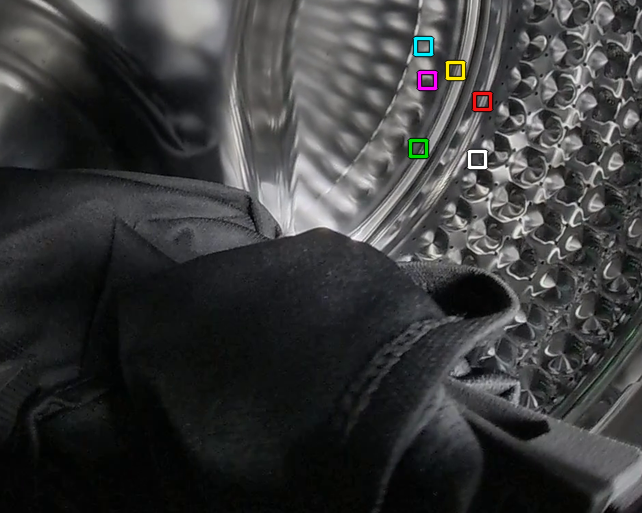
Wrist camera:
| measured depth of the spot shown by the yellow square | 25.9 centimeters. |
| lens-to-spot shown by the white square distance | 27.6 centimeters. |
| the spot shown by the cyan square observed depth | 24.5 centimeters. |
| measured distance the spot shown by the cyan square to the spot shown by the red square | 6.3 centimeters. |
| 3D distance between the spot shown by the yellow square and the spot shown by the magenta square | 2.5 centimeters. |
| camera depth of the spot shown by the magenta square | 26.1 centimeters. |
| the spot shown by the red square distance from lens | 26.4 centimeters. |
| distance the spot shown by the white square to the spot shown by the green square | 4.6 centimeters. |
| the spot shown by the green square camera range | 28.5 centimeters. |
